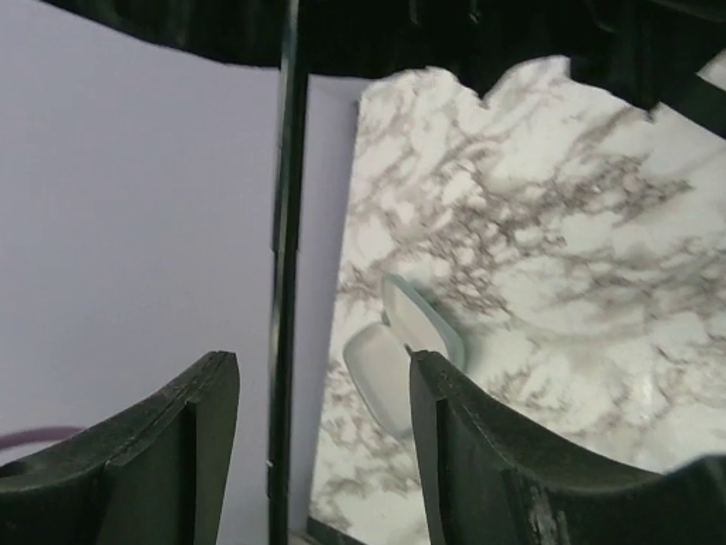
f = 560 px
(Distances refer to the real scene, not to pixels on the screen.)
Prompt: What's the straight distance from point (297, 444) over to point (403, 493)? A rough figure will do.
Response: 24 centimeters

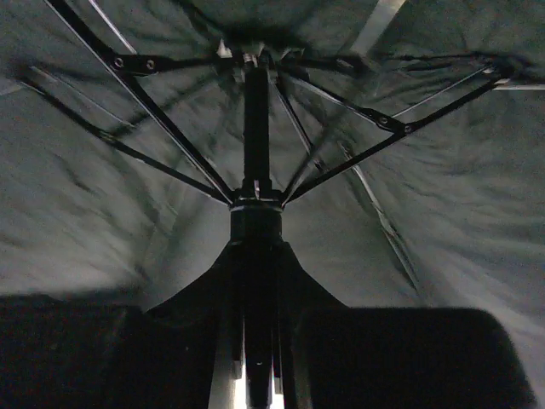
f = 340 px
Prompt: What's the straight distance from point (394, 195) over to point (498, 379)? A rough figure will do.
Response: 46 centimeters

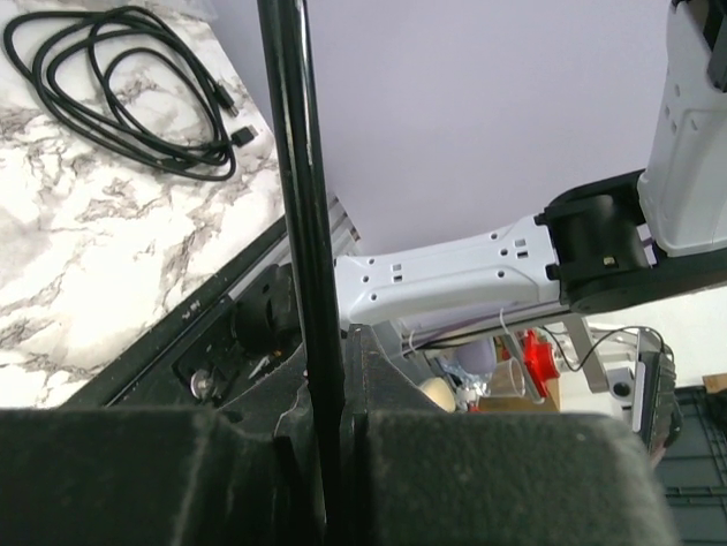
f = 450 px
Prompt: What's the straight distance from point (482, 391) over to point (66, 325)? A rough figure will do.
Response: 83 centimeters

